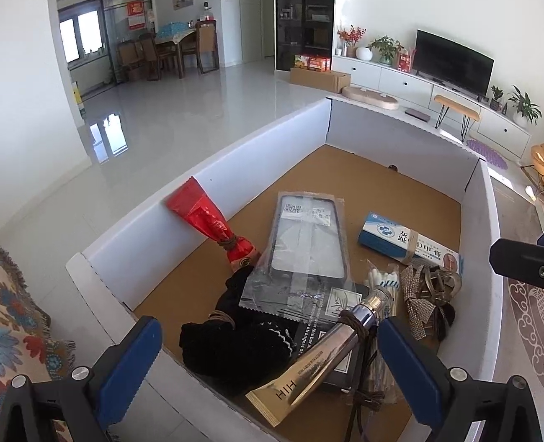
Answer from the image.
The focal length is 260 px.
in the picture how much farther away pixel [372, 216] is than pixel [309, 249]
about 53 mm
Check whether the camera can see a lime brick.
no
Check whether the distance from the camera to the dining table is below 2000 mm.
no
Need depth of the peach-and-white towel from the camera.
I can't see the peach-and-white towel here.
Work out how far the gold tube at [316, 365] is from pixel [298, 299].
about 65 mm
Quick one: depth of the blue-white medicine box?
about 255 mm
